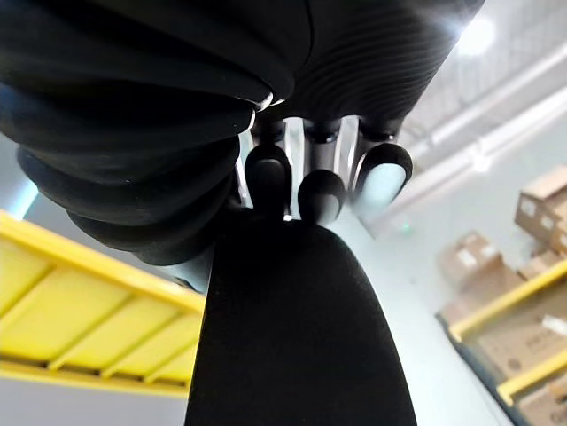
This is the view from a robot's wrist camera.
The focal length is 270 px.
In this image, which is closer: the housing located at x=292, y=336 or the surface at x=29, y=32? surface at x=29, y=32
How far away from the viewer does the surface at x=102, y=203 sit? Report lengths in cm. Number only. 6.8
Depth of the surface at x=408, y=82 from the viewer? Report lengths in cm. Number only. 8.0
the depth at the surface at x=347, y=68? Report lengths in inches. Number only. 2.9
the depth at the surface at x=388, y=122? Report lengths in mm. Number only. 102
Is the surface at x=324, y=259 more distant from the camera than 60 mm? Yes.
